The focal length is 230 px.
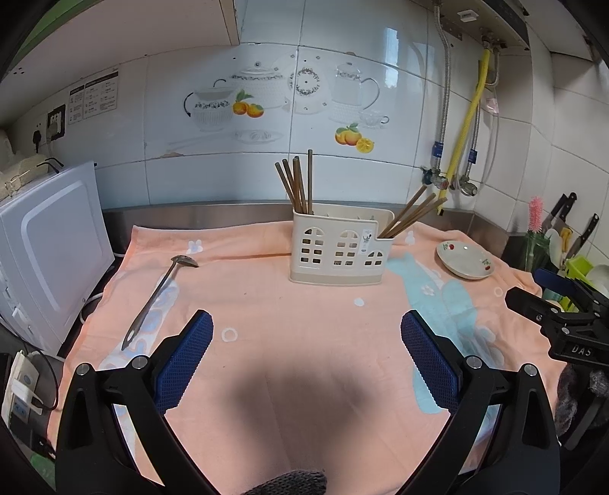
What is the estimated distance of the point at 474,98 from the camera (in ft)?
1.309

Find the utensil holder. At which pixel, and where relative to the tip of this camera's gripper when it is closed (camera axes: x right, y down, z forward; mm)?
[339,251], offset (60, -25, 292)

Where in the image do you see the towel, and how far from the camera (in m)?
(304, 342), 0.330 m

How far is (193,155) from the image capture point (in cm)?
43.4

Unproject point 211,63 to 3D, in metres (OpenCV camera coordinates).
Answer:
(-0.194, -0.373, 0.341)

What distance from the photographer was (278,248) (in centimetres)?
52.2

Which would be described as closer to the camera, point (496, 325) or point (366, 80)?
point (496, 325)

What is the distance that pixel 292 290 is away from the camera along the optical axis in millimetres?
433

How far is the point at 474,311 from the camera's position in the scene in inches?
15.56

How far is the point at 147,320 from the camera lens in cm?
30.1

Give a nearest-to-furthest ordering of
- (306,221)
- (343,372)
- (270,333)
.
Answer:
(343,372) < (270,333) < (306,221)

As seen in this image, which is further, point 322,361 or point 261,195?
point 261,195

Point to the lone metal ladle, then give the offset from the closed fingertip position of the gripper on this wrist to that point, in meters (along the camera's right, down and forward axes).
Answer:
[148,304], offset (-0.272, 0.065, 0.196)

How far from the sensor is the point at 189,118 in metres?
0.392

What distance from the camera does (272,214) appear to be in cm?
51.7

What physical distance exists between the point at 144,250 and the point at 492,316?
31.80 inches

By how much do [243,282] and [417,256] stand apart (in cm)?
45.2

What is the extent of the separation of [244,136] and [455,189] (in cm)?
61.5

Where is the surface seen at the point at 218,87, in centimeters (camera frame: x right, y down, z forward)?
(-18.1, -32.5, 37.3)

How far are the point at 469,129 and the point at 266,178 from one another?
585 millimetres
